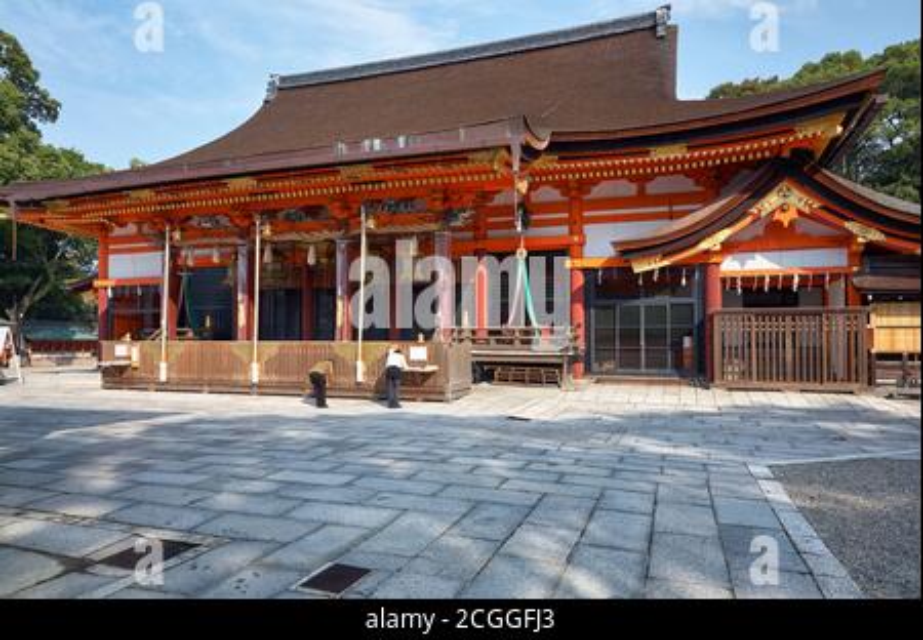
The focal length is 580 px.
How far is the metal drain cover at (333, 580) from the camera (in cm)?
294.7
